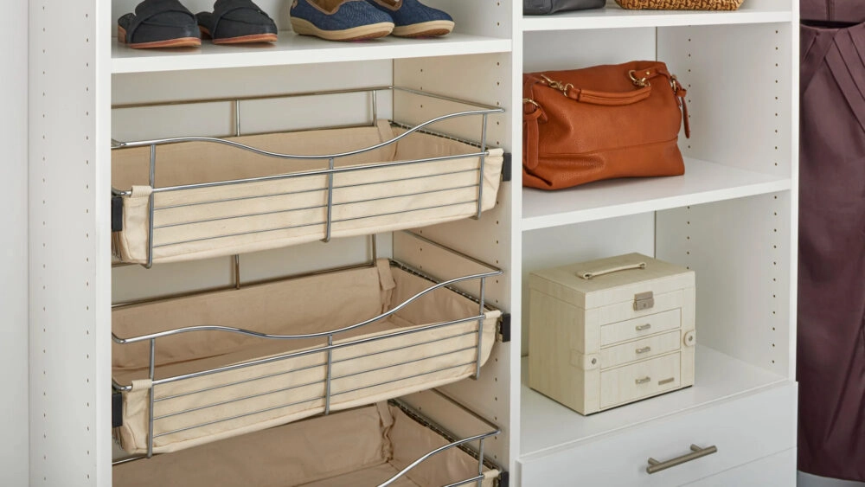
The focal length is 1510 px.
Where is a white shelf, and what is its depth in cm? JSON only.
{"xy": [298, 52], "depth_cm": 207.6}
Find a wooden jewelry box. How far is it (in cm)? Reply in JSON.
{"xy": [611, 331], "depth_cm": 253.5}
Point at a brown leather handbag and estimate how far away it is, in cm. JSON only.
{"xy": [600, 124], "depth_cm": 253.3}
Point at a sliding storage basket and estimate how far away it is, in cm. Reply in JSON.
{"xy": [295, 185], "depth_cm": 211.3}
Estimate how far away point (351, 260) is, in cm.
259.4
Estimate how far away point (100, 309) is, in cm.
198.8
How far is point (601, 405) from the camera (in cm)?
254.2
